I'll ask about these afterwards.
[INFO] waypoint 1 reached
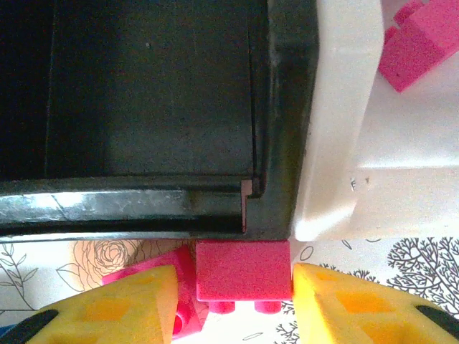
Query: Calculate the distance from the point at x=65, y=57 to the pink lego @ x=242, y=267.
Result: ~13 centimeters
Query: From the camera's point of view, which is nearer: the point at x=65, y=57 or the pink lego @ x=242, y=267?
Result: The pink lego @ x=242, y=267
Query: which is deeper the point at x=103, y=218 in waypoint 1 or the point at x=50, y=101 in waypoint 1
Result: The point at x=50, y=101 in waypoint 1
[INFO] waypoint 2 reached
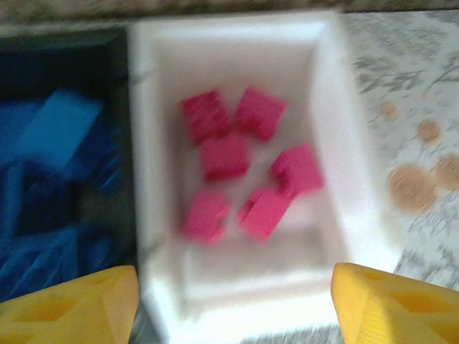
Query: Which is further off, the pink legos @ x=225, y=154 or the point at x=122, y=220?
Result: The pink legos @ x=225, y=154
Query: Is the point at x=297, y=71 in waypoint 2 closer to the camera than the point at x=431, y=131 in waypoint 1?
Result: Nope
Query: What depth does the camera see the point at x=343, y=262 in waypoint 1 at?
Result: ~12 centimeters
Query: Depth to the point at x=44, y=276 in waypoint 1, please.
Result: ~13 centimeters
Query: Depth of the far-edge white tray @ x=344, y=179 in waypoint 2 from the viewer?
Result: ~16 centimeters
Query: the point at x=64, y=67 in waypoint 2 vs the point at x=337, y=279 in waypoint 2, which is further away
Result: The point at x=64, y=67 in waypoint 2
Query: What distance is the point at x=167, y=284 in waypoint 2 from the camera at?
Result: ~13 centimeters
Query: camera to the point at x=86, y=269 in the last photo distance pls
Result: ~15 centimeters
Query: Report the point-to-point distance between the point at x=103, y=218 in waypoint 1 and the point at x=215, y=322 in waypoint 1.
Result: ~7 centimeters
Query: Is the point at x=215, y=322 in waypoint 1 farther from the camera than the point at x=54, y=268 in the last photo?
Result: Nope
